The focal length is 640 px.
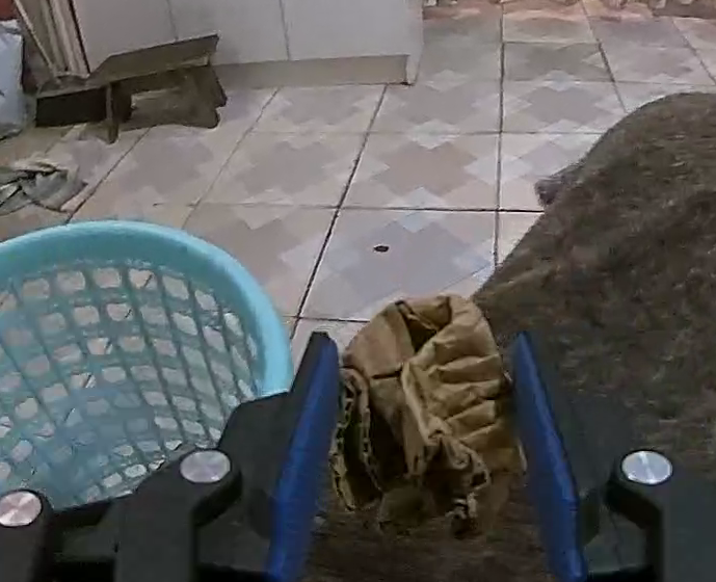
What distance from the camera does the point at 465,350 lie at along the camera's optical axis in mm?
120

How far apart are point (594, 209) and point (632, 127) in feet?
0.345

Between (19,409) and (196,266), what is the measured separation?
0.174m

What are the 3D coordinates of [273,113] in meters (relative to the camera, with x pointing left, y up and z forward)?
(0.219, 0.444, 1.578)

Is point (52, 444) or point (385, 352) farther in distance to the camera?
point (52, 444)

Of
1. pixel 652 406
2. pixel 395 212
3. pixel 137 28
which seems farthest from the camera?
pixel 137 28

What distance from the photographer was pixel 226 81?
67.53 inches

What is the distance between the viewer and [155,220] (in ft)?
4.180

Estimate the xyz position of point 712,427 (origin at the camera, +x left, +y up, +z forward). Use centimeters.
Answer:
(-11.7, -5.1, 19.0)

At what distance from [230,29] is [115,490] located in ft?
4.790

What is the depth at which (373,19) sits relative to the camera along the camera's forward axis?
60.70 inches

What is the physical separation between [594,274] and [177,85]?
5.128ft

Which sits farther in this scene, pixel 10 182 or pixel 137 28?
pixel 137 28

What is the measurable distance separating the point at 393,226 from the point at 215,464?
1.104m

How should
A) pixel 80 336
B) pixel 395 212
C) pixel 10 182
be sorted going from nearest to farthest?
pixel 80 336, pixel 395 212, pixel 10 182

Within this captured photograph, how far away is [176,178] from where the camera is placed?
4.564ft

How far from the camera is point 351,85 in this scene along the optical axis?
1653 millimetres

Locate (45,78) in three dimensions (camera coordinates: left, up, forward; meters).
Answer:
(0.971, 0.603, 1.716)

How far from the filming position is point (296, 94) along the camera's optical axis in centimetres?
166.4

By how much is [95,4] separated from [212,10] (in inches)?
15.07

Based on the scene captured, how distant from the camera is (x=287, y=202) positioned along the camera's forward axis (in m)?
1.266

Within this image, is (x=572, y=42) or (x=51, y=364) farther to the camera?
(x=572, y=42)

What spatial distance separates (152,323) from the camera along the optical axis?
1.167 ft
